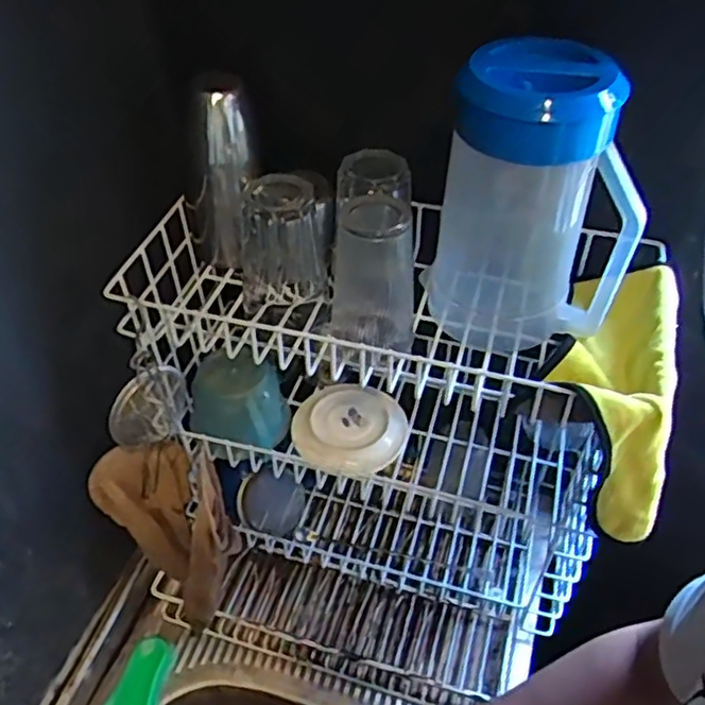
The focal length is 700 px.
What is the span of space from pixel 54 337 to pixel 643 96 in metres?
0.619

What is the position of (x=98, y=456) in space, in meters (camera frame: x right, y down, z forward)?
(-0.267, 0.109, 0.731)

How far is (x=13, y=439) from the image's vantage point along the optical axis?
61.2 centimetres

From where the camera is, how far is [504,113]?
1.609ft

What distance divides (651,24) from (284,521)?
27.48 inches

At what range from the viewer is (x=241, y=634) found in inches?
34.00

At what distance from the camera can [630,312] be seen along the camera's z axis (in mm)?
639

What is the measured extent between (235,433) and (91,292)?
210 millimetres

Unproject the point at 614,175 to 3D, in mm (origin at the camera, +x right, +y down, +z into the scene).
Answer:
(210, -142, 558)

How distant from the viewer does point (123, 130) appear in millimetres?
666

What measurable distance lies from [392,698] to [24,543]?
1.468 ft

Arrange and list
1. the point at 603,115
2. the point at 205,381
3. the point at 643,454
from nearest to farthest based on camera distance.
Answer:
1. the point at 603,115
2. the point at 643,454
3. the point at 205,381

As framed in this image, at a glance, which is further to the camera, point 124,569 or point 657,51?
point 124,569

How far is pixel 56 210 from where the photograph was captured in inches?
27.48

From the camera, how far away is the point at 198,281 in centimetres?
77.5

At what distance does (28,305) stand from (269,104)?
29.8 centimetres

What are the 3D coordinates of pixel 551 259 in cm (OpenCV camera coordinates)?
(20.9, -9.8, 73.0)

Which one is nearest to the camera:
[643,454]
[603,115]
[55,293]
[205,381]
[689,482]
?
[603,115]

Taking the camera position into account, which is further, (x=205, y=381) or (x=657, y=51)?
(x=205, y=381)

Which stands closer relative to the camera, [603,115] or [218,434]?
[603,115]

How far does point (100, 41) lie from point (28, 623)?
55.3 cm

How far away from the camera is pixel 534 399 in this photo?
0.570m

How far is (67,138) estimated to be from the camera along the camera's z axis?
0.674 m
